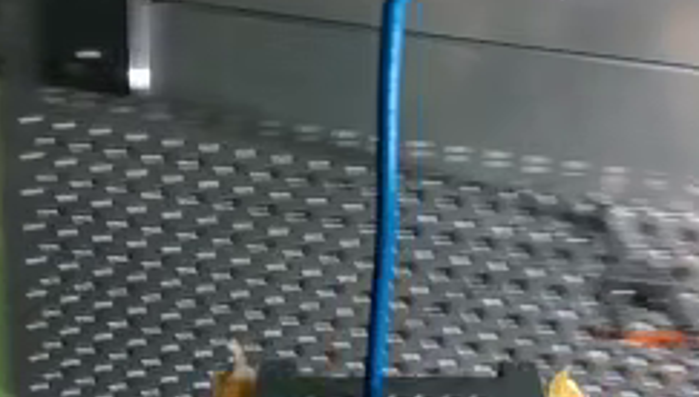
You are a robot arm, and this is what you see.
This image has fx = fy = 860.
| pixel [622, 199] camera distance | 43.5 cm |
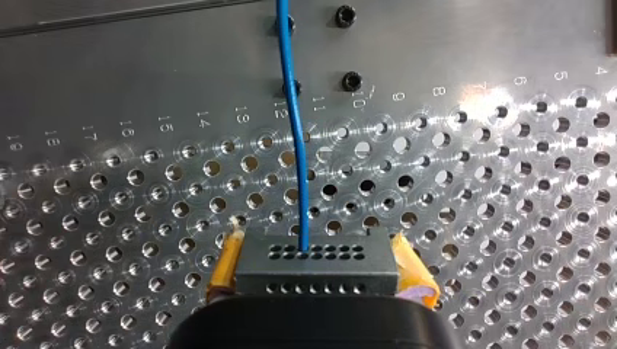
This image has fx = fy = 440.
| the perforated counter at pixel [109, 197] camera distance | 23.3 cm |
